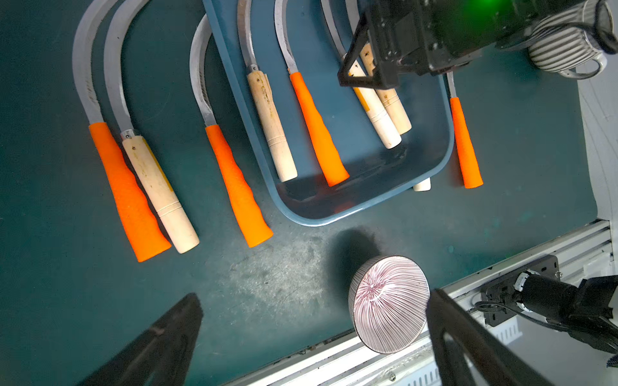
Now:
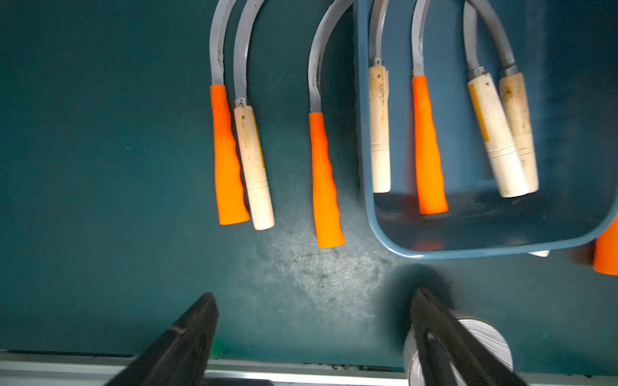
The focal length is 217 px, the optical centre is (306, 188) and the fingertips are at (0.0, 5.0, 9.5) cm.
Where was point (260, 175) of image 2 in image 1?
[169, 199]
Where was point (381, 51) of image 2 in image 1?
[255, 58]
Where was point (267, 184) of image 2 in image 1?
[180, 206]
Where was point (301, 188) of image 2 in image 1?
[218, 199]
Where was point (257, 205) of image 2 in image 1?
[174, 228]
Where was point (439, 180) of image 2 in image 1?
[335, 154]
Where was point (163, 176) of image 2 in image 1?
[55, 235]
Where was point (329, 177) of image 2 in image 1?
[241, 181]
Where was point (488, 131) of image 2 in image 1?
[366, 103]
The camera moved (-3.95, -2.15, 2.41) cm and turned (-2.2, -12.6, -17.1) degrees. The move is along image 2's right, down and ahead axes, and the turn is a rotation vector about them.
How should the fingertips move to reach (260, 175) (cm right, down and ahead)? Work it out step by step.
Same point in image 1: (169, 199)
Lens distortion: small
With the camera's turn undone = (169, 199) rotated by (2.2, 12.6, 17.1) degrees = (231, 160)
Parallax in x = 231 - 260 = -29 px
Pixels from centre = 231 - 306 = -75 px
Depth = (focal length * move right - pixels from centre * move ahead) / parallax = (217 * (-3.95) - (-75) * 2.41) / (-29) = (-857.15 - (-180.75)) / (-29) = -676.4 / (-29) = 23.3 cm
Right of the camera = (x - centre x) * depth / focal length = (260 - 306) * 23.3 / 217 = -4.9 cm
Down from the camera = (y - centre y) * depth / focal length = (175 - 188) * 23.3 / 217 = -1.4 cm
Offset = (right, down, depth) - fingertips = (-4.9, -1.4, 23.3) - (0.0, 5.0, 9.5) = (-4.9, -6.4, 13.8) cm
Would the fingertips close on that exact spot? no
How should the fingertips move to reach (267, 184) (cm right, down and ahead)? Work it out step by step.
Same point in image 1: (180, 206)
Lens distortion: small
With the camera's turn undone = (180, 206) rotated by (2.2, 12.6, 17.1) degrees = (238, 169)
Parallax in x = 238 - 267 = -29 px
Pixels from centre = 238 - 306 = -68 px
Depth = (focal length * move right - pixels from centre * move ahead) / parallax = (217 * (-3.95) - (-68) * 2.41) / (-29) = (-857.15 - (-163.88)) / (-29) = -693.27 / (-29) = 23.9 cm
Right of the camera = (x - centre x) * depth / focal length = (267 - 306) * 23.9 / 217 = -4.3 cm
Down from the camera = (y - centre y) * depth / focal length = (184 - 188) * 23.9 / 217 = -0.4 cm
Offset = (right, down, depth) - fingertips = (-4.3, -0.4, 23.9) - (0.0, 5.0, 9.5) = (-4.3, -5.4, 14.4) cm
Would the fingertips close on that exact spot? no
